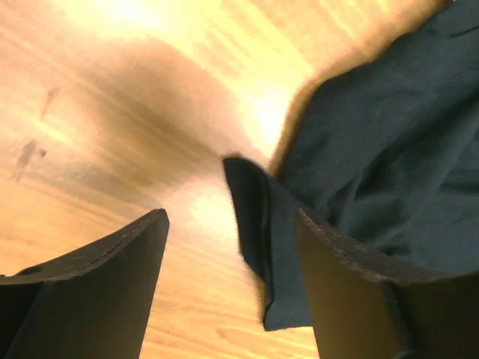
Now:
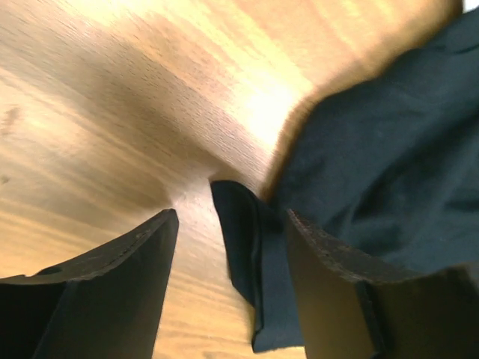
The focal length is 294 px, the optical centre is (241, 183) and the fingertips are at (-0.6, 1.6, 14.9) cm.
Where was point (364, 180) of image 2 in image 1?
[364, 158]
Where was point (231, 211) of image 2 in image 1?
[242, 187]
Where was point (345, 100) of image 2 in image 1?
[344, 82]
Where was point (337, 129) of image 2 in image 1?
[338, 109]
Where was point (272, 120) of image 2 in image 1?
[277, 101]
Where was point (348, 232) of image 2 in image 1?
[352, 207]
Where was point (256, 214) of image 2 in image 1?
[265, 189]
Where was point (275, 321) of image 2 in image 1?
[284, 296]
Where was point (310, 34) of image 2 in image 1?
[311, 22]
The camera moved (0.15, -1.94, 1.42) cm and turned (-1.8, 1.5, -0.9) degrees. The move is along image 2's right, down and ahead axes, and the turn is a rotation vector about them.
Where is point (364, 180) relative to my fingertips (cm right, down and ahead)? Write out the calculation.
In image 1: (364, 158)
Lens distortion: small
Without the rotation = (364, 158) rotated by (1.8, -1.5, 0.9) degrees = (356, 151)
Disparity in y = 151 − 180 = -29 px
Pixels from centre = 151 − 183 = -32 px
Depth = (focal length × move down − pixels from centre × move ahead) ÷ disparity = (294 × (-1.94) − (-32) × 1.42) ÷ (-29) = (-570.36 − (-45.44)) ÷ (-29) = -524.92 ÷ (-29) = 18.1 cm
Right of the camera = (x − centre x) × depth ÷ focal length = (364 − 241) × 18.1 ÷ 294 = 7.6 cm
Down from the camera = (y − centre y) × depth ÷ focal length = (180 − 183) × 18.1 ÷ 294 = -0.2 cm
From the fingertips = (right, down, depth) − fingertips = (7.6, -0.2, 18.1) − (-0.6, 1.6, 14.9) = (8.2, -1.8, 3.2) cm
Between the fingers? no
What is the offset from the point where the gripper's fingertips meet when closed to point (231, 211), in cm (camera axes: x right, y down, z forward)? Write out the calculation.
In image 1: (242, 187)
Lens distortion: small
Without the rotation = (242, 187) rotated by (1.8, -1.5, 0.9) degrees = (234, 178)
Disparity in y = 178 − 211 = -33 px
Pixels from centre = 178 − 183 = -5 px
Depth = (focal length × move down − pixels from centre × move ahead) ÷ disparity = (294 × (-1.94) − (-5) × 1.42) ÷ (-33) = (-570.36 − (-7.1)) ÷ (-33) = -563.26 ÷ (-33) = 17.1 cm
Right of the camera = (x − centre x) × depth ÷ focal length = (231 − 241) × 17.1 ÷ 294 = -0.6 cm
Down from the camera = (y − centre y) × depth ÷ focal length = (211 − 183) × 17.1 ÷ 294 = 1.6 cm
From the fingertips = (right, down, depth) − fingertips = (-0.6, 1.6, 17.1) − (-0.6, 1.6, 14.9) = (0.0, 0.0, 2.2) cm
Between the fingers? maybe
